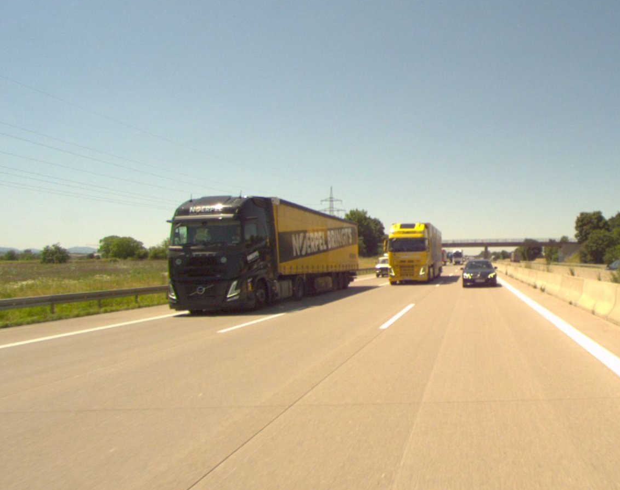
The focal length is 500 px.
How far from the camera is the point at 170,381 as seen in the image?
808 cm

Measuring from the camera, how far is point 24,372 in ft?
32.7

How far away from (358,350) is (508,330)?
3564 mm

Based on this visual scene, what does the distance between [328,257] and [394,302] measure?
22.1 ft

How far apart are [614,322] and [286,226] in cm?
1316

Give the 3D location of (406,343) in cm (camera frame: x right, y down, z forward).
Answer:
(189, 193, 969)

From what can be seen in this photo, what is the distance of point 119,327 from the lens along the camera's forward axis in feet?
52.7

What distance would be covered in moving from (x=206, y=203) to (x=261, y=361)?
9.81 metres

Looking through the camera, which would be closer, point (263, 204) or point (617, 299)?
point (617, 299)

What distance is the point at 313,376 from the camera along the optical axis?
24.9ft

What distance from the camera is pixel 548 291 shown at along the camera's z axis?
1877 cm

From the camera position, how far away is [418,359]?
8.10m

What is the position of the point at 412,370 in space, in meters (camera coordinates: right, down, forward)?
(1.52, 1.87, 7.31)

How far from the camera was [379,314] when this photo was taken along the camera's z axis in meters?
15.3

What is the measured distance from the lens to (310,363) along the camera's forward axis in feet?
28.3

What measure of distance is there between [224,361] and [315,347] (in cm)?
169

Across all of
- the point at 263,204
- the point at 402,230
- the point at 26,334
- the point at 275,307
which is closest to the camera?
the point at 26,334

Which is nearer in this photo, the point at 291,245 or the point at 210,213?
the point at 210,213

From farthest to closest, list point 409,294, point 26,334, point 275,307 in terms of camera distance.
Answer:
point 409,294, point 275,307, point 26,334

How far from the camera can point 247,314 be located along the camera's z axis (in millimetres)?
17877

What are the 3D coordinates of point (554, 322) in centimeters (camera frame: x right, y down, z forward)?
(581, 187, 1097)

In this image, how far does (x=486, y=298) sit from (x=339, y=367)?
12166 millimetres
